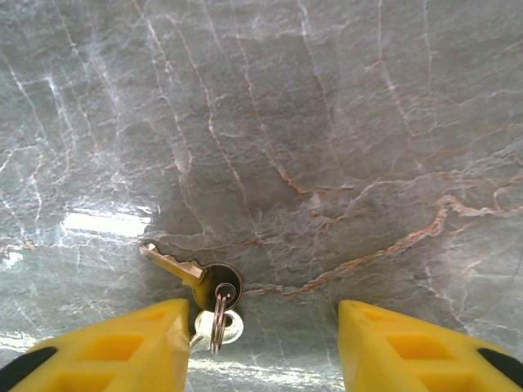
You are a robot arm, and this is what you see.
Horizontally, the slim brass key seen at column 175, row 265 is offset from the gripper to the left.
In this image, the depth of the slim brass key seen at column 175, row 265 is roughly 0.089 metres.
